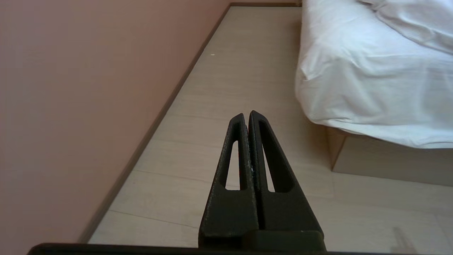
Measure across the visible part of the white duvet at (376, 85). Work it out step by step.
Real size ≈ 32.5 cm
Edge pixels: (372, 136), (383, 23)
Size in pixels = √((383 - 372)² + (136 - 23)²) = 114 px
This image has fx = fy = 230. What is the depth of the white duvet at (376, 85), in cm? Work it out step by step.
Distance from the camera = focal length · real size / size in pixels = 230 · 32.5 / 114 = 65.6 cm
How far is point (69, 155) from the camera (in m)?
0.72
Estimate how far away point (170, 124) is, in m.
1.26
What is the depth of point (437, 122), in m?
0.67
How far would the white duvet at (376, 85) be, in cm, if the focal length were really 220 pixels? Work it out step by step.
Distance from the camera = focal length · real size / size in pixels = 220 · 32.5 / 114 = 62.7 cm
